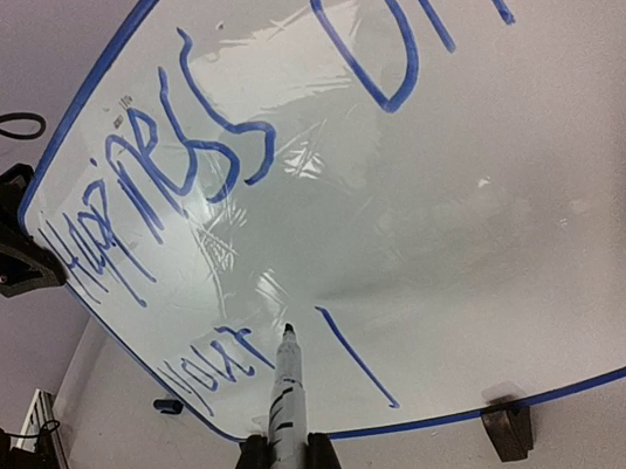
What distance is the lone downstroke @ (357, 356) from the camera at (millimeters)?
173 mm
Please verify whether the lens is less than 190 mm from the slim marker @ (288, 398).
yes
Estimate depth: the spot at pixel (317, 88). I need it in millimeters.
114 mm
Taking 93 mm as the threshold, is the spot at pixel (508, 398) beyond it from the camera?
yes
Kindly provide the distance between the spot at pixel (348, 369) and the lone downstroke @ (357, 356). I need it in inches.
0.4 in
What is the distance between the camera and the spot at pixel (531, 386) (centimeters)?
15.2 cm
